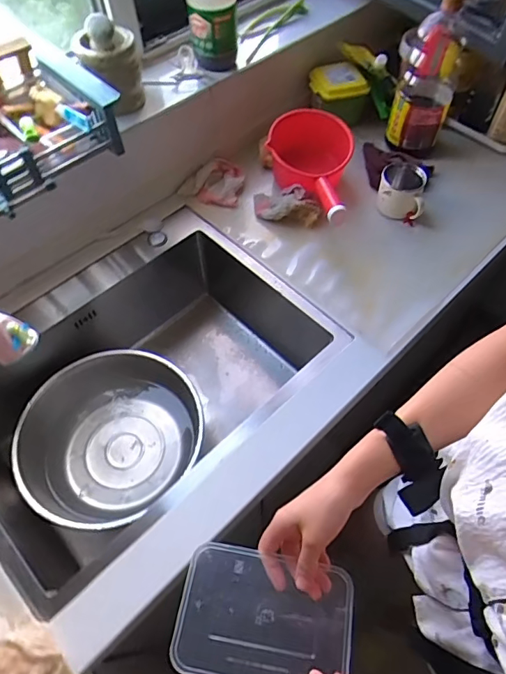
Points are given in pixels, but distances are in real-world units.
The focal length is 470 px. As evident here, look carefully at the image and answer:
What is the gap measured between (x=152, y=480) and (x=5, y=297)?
1.587 ft

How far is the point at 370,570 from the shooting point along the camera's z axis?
44.87 inches

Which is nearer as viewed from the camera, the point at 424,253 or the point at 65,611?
the point at 65,611

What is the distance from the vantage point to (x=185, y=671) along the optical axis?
1.435ft

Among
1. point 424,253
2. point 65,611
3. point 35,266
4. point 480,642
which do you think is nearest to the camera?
point 480,642

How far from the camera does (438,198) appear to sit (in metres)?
1.006

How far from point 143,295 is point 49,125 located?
0.411m

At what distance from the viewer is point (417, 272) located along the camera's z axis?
3.668 feet

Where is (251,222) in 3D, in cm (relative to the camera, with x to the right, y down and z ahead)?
(-0.1, -23.0, 94.9)

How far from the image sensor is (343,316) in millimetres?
825

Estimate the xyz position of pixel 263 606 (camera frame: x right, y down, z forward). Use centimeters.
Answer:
(1.1, 27.1, 46.7)

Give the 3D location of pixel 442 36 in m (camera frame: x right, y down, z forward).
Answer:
(0.370, -0.583, 0.902)

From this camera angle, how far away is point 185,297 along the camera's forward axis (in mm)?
1112

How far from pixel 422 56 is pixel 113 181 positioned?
0.656 meters

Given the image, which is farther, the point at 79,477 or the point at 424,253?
the point at 424,253

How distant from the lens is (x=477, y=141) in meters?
1.117

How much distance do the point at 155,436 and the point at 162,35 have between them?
79.9cm

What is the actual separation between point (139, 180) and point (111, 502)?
2.019ft

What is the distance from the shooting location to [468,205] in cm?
105.9

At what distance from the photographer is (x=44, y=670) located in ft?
1.764

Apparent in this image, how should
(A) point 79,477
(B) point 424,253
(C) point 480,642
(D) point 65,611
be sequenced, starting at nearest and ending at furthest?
(C) point 480,642, (D) point 65,611, (A) point 79,477, (B) point 424,253

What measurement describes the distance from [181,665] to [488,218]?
1.087 meters

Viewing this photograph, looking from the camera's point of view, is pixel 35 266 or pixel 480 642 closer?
pixel 480 642
